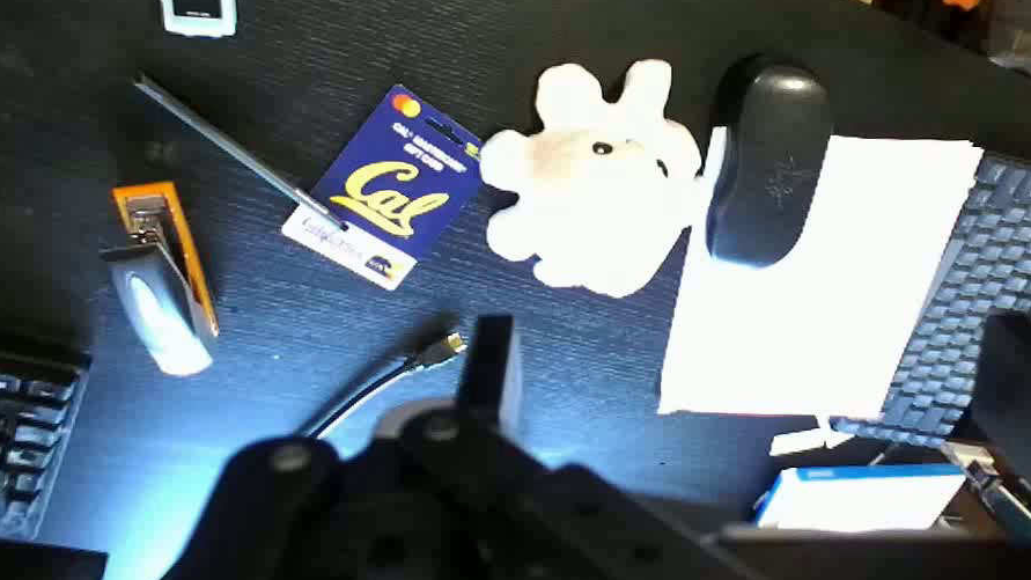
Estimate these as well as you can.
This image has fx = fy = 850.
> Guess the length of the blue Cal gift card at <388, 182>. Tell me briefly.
Approximately 135 mm.
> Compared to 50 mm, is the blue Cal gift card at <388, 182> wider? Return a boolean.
true
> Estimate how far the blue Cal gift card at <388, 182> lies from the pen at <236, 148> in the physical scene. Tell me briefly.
It's about 98 mm.
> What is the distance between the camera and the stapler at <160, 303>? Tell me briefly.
Maybe 504 mm.
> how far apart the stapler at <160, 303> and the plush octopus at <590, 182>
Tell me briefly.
It's about 268 mm.
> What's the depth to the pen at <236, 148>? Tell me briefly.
I'd say 541 mm.
